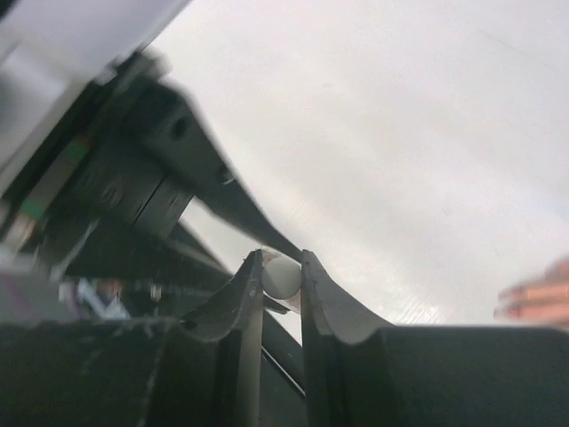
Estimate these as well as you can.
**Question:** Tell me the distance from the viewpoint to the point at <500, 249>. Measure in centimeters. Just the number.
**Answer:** 37.7

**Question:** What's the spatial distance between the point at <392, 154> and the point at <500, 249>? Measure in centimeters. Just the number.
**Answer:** 16.2

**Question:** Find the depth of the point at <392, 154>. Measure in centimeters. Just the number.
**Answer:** 43.0

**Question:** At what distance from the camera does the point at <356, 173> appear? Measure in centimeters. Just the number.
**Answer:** 43.5

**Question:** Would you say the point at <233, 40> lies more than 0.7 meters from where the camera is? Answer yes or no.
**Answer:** no

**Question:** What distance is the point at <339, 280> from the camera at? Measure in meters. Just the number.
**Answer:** 0.409

